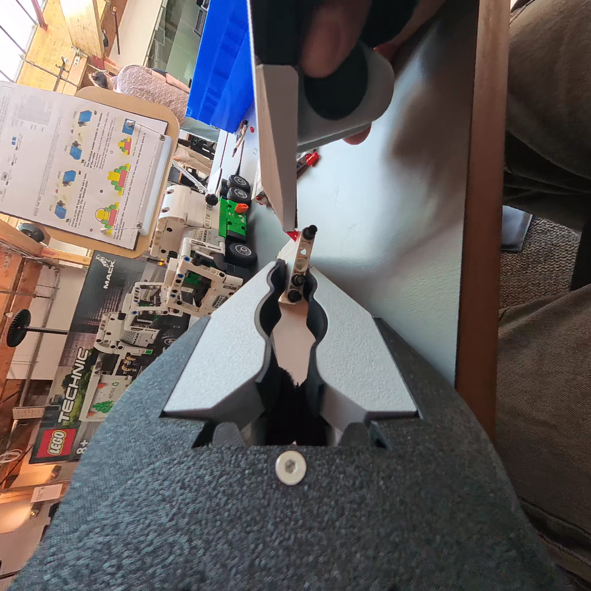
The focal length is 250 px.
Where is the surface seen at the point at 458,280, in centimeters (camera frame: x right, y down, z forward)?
(5.8, -0.5, 8.9)

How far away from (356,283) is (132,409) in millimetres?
108

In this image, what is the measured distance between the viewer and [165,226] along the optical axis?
0.246m

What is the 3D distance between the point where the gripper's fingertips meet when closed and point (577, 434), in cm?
20.9

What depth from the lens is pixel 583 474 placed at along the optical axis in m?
0.156

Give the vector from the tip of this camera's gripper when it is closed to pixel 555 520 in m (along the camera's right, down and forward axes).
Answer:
(0.169, 0.161, 0.009)

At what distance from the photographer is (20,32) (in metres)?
4.788

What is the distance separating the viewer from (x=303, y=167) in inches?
8.58

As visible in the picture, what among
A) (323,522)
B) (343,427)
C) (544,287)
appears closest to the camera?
(323,522)

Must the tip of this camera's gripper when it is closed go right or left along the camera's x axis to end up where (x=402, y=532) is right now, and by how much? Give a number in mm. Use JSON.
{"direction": "right", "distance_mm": 18}

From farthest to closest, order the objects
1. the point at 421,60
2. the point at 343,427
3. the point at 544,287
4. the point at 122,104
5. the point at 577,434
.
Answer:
the point at 544,287
the point at 122,104
the point at 577,434
the point at 421,60
the point at 343,427

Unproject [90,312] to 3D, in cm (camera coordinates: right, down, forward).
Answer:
(-36.5, 3.1, 44.2)

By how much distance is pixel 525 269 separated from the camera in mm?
660

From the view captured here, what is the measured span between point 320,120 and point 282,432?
16.2 cm

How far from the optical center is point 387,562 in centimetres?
3.9

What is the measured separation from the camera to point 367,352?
3.21 inches

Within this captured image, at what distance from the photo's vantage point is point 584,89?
0.211m

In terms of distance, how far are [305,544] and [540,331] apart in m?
0.246

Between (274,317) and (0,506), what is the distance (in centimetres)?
792.2

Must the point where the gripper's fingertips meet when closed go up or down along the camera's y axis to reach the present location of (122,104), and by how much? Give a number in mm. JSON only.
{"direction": "up", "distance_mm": 395}

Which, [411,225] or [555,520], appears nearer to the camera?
[411,225]

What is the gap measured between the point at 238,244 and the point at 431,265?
0.684 feet

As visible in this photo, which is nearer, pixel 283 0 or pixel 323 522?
pixel 323 522

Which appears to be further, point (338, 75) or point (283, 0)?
point (338, 75)

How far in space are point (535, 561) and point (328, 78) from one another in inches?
5.73

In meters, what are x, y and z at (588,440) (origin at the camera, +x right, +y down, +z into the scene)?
(0.183, 0.091, 0.155)

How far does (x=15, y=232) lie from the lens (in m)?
4.095
